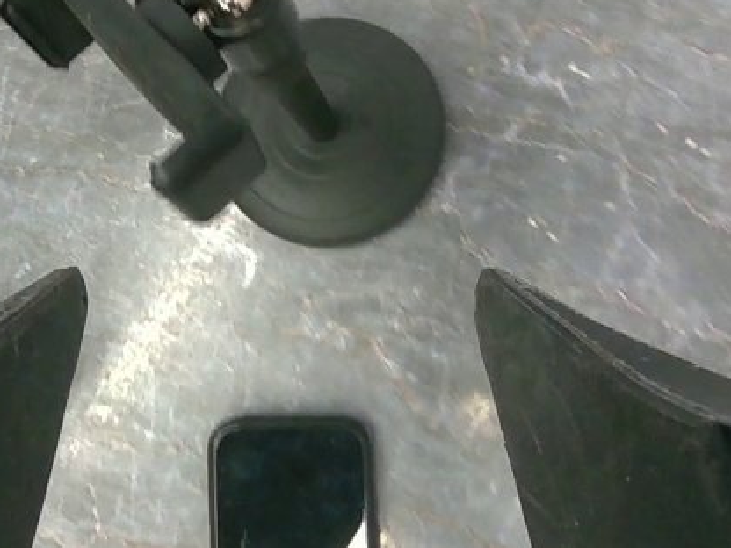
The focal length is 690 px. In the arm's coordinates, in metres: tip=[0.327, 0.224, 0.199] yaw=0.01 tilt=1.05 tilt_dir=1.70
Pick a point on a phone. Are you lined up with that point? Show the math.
Phone: at (294, 520)
Where the gripper would land if lowered vertically: (358, 297)
Gap right in the image ≈ -0.031 m
Gap up in the image ≈ -0.101 m
Image right, in the arm's axes = (cos(yaw), sin(yaw)) = (cos(0.01), sin(0.01)) = (1.000, 0.010)
Image up, in the arm's axes = (-sin(yaw), cos(yaw)) = (-0.010, 1.000)
Move = gap right × image right + gap up × image up = -0.031 × (1.000, 0.010) + (-0.101) × (-0.010, 1.000) = (-0.030, -0.101) m
New position = tip + move = (0.327, 0.224) + (-0.030, -0.101) = (0.297, 0.123) m
Distance to move = √((-0.030)² + (-0.101)²) = 0.105 m
Lined up (within 0.02 m)? 0.105 ≥ 0.02, so no
